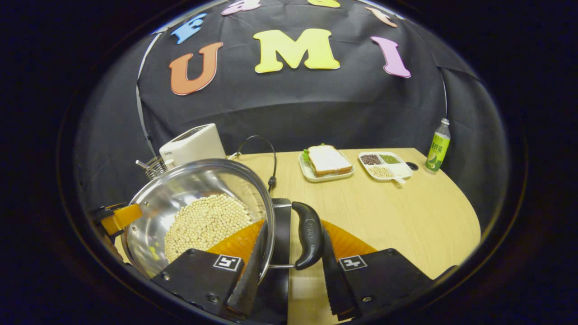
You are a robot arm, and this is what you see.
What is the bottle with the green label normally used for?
It is normally used for holding a drink.

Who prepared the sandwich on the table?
The photo does not show who prepared the sandwich, so this cannot be determined.

Depth estimate for the pot near (189, 180), please. Round it.
9 inches

From the beans near (205, 223), how far is the point at (393, 84)? Round it.
34 inches

Tell me the distance from the viewpoint to the point at (181, 124). Round it.
20 inches

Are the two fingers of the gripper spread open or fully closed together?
The gripper is open, with a gap between its two fingers.

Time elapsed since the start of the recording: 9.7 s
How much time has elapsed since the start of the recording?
9.7 seconds

